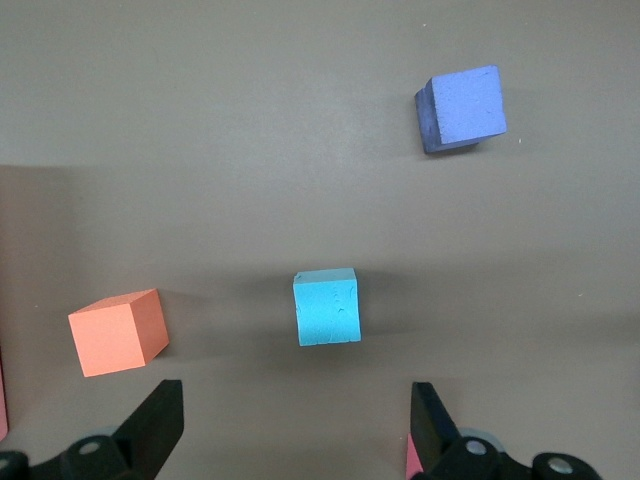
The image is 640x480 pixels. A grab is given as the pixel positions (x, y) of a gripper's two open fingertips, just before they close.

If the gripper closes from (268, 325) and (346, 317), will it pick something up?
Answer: No

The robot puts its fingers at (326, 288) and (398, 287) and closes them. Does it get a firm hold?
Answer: No

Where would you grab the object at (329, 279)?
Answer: [[287, 307], [366, 300]]

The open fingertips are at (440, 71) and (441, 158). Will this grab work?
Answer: Yes

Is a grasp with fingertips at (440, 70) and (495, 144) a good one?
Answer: Yes

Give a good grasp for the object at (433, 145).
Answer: [[448, 70], [461, 155]]

